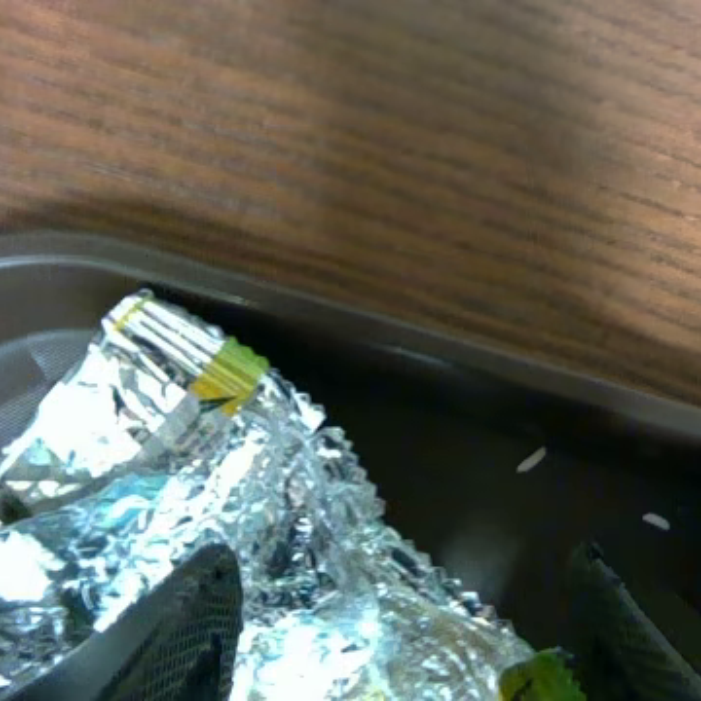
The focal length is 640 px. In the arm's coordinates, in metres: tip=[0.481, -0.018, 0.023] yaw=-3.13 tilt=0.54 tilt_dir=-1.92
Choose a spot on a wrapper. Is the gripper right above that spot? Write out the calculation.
Wrapper: pixel (178, 456)
Spot straight below the gripper: (382, 549)
Error right in the image ≈ -0.034 m
Error up in the image ≈ 0.016 m
Image right, in the arm's axes = (cos(yaw), sin(yaw)) = (cos(-3.13), sin(-3.13)) = (-1.000, -0.012)
Image up, in the arm's axes = (-sin(yaw), cos(yaw)) = (0.012, -1.000)
Move = error right * image right + error up * image up = -0.034 * (-1.000, -0.012) + 0.016 * (0.012, -1.000) = (0.034, -0.016) m
New position = tip + move = (0.481, -0.018) + (0.034, -0.016) = (0.515, -0.034) m
Length of the move = sqrt(0.034^2 + (-0.016)^2) = 0.038 m
Lined up (within 0.02 m)? 0.038 >= 0.02, so no
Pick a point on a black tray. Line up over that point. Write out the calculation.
Black tray: pixel (446, 407)
Spot straight below the gripper: (382, 549)
Error right in the image ≈ 0.015 m
Error up in the image ≈ 0.024 m
Image right, in the arm's axes = (cos(yaw), sin(yaw)) = (cos(-3.13), sin(-3.13)) = (-1.000, -0.012)
Image up, in the arm's axes = (-sin(yaw), cos(yaw)) = (0.012, -1.000)
Move = error right * image right + error up * image up = 0.015 * (-1.000, -0.012) + 0.024 * (0.012, -1.000) = (-0.015, -0.024) m
New position = tip + move = (0.481, -0.018) + (-0.015, -0.024) = (0.466, -0.042) m
Length of the move = sqrt((-0.015)^2 + (-0.024)^2) = 0.028 m
Lined up before moving (within 0.02 m)? 0.028 >= 0.02, so no
